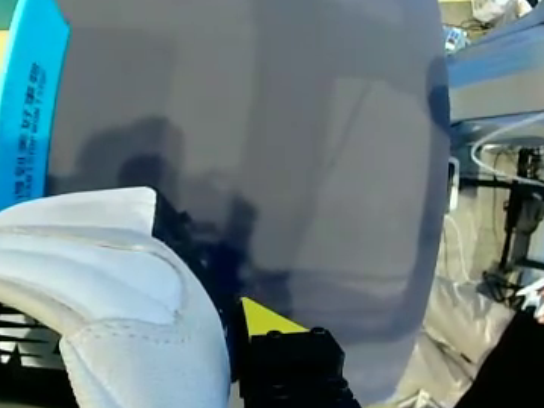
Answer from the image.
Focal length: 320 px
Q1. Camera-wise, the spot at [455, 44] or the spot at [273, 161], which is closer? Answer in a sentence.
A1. From the camera's viewpoint, the closer of the spot at [455, 44] and the spot at [273, 161] is the spot at [273, 161].

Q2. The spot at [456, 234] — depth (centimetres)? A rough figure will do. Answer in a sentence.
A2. Along the camera's viewing axis, the spot at [456, 234] is 170 cm out.

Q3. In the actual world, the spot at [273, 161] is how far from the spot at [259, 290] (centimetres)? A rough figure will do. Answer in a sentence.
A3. Going straight from the spot at [273, 161] to the spot at [259, 290] covers 17 cm.

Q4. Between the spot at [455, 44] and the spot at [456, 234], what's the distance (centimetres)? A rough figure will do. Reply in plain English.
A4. Straight-line distance, the spot at [455, 44] to the spot at [456, 234]: 109 cm.

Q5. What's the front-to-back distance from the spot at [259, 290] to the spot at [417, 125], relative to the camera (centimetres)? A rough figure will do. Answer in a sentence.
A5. The extra depth of the spot at [417, 125] over the spot at [259, 290] is 7 cm.

